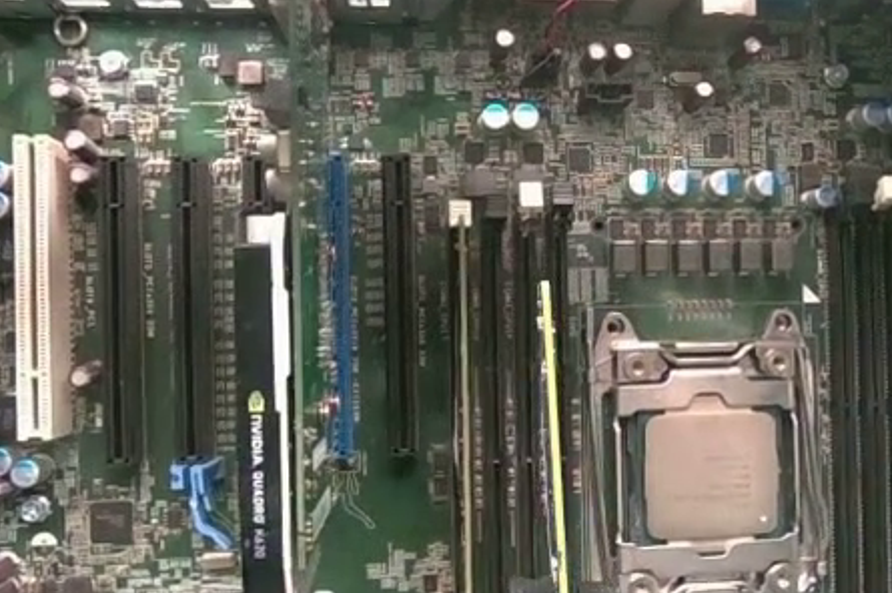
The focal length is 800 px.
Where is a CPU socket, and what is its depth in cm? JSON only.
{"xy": [714, 481], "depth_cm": 25.0}
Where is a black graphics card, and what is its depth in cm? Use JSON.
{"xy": [269, 421], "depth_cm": 17.3}
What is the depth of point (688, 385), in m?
0.250
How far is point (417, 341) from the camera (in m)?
0.243
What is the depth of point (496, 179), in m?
0.248
